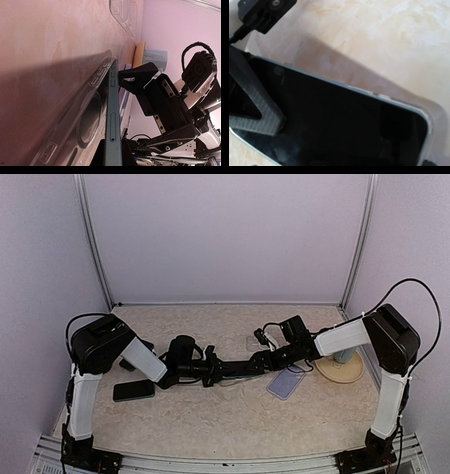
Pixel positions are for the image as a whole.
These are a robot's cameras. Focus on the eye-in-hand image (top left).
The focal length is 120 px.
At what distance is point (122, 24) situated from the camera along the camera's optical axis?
0.179 metres

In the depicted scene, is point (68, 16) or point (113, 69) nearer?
point (68, 16)

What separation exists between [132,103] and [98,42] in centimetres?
62.4

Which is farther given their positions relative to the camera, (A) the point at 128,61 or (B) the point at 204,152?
(B) the point at 204,152

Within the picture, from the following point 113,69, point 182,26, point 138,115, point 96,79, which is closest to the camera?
point 96,79

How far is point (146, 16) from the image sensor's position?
575 mm

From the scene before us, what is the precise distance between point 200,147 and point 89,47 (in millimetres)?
536

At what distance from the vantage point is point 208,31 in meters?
0.475

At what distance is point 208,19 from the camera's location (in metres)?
0.460

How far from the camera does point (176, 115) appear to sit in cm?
16.1

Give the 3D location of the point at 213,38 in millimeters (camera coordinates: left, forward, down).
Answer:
(-565, 475, -245)

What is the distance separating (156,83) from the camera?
0.202 metres

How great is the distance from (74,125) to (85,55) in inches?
2.22

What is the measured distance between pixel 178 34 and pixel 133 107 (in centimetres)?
48.4

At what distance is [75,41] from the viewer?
0.075 meters

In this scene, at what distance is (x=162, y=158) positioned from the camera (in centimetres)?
69.6

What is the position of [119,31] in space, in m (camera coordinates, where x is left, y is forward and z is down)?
(-0.013, 0.170, -0.078)
